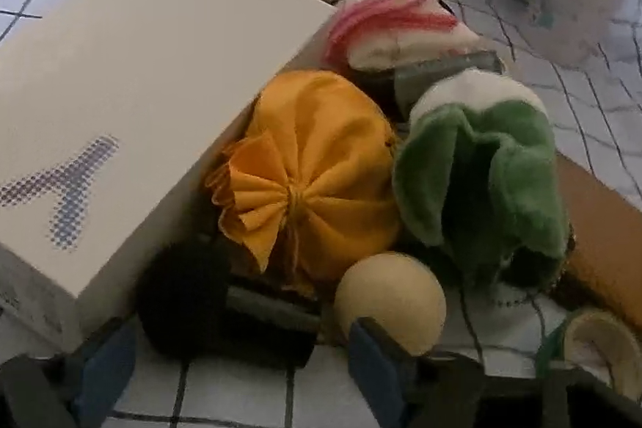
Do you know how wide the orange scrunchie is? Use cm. Roughly 6.0 cm.
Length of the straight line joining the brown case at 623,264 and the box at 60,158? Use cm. 23.1 cm
